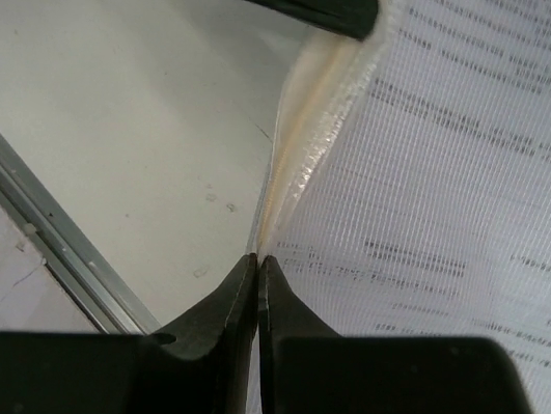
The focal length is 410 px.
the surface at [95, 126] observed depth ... 29 cm
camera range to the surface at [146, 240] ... 29 cm
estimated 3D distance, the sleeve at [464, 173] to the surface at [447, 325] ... 9 cm
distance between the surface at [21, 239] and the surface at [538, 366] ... 37 cm
